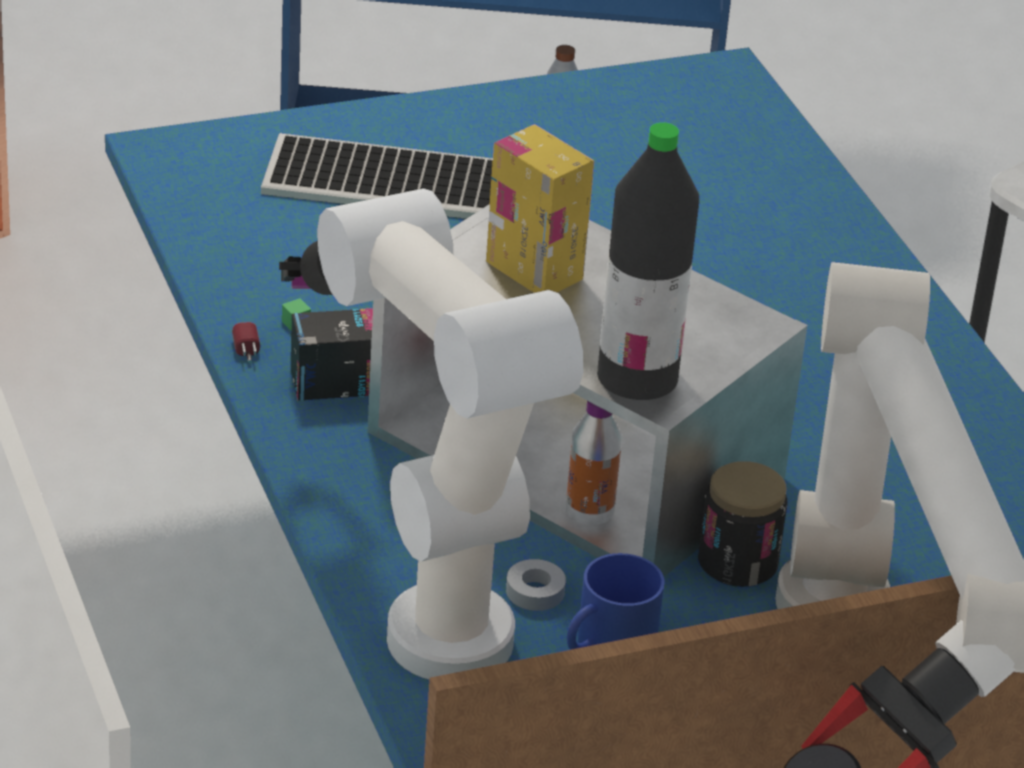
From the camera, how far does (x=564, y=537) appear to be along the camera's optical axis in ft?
11.442

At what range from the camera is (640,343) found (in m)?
3.300

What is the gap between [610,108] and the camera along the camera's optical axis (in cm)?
422.9

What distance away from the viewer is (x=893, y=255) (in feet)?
13.079

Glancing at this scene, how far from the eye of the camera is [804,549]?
10.912 ft

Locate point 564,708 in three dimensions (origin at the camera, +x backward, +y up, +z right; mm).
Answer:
(-3063, -317, 51)

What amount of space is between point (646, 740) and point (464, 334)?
1.548 feet

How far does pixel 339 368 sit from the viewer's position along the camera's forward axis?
3.646 meters

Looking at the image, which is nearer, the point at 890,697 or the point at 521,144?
the point at 890,697

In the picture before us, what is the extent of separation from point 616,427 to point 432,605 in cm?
31.8

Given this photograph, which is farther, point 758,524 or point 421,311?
point 758,524

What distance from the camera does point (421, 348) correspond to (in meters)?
3.610

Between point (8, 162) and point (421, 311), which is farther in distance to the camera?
point (8, 162)

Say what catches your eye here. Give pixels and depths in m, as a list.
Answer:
- plug [246, 339]: 3.712 m
- keyboard [375, 173]: 4.032 m

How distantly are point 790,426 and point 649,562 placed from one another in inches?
12.29

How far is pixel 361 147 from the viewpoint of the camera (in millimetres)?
4080

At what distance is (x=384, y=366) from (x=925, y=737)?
82.4cm

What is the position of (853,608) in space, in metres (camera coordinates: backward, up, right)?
(-3.123, -0.223, 0.340)
